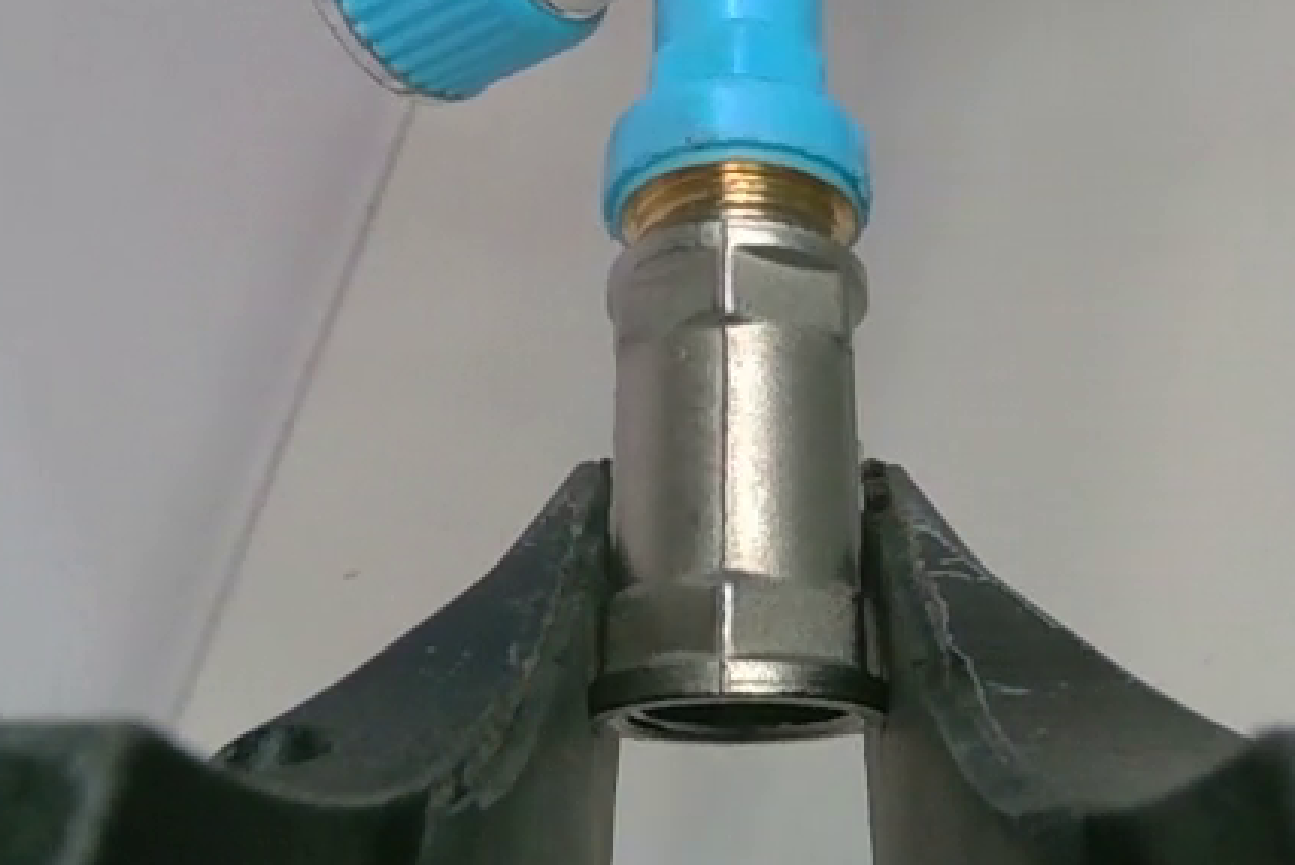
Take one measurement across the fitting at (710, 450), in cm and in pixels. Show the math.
True size ≈ 2.4 cm
Endpoints: (614, 450), (859, 450)
Apparent size = 859 − 614 = 245 px
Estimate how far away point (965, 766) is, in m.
0.070
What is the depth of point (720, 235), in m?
0.130
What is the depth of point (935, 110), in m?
0.548
